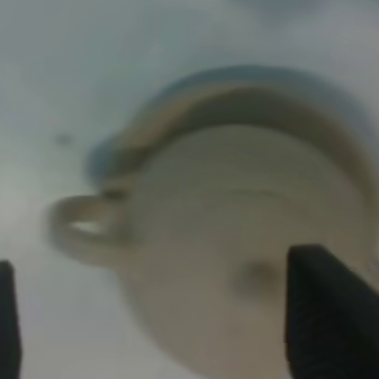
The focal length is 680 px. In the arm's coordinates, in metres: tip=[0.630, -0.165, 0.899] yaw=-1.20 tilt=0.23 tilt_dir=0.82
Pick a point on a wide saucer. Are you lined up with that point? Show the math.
Wide saucer: at (251, 108)
Where the gripper would land: (163, 122)
Offset right in the image ≈ 0.034 m
Offset up in the image ≈ 0.006 m
Image right, in the arm's axes = (cos(yaw), sin(yaw)) = (cos(-1.20), sin(-1.20)) = (0.362, -0.932)
Image up, in the arm's axes = (-sin(yaw), cos(yaw)) = (0.932, 0.362)
Move = offset right * image right + offset up * image up = 0.034 * (0.362, -0.932) + 0.006 * (0.932, 0.362) = (0.018, -0.030) m
Goal = tip + move = (0.630, -0.165) + (0.018, -0.030) = (0.648, -0.195) m
Length of the move = sqrt(0.018^2 + (-0.030)^2) = 0.035 m
Lined up (within 0.02 m)? 0.035 >= 0.02, so no
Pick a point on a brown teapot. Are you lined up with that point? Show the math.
Brown teapot: at (251, 233)
Where the gripper would land: (163, 122)
Offset right in the image ≈ 0.033 m
Offset up in the image ≈ -0.036 m
Image right, in the arm's axes = (cos(yaw), sin(yaw)) = (cos(-1.20), sin(-1.20)) = (0.362, -0.932)
Image up, in the arm's axes = (-sin(yaw), cos(yaw)) = (0.932, 0.362)
Move = offset right * image right + offset up * image up = 0.033 * (0.362, -0.932) + (-0.036) * (0.932, 0.362) = (-0.022, -0.044) m
Goal = tip + move = (0.630, -0.165) + (-0.022, -0.044) = (0.608, -0.209) m
Length of the move = sqrt((-0.022)^2 + (-0.044)^2) = 0.049 m
Lined up (within 0.02 m)? 0.049 >= 0.02, so no
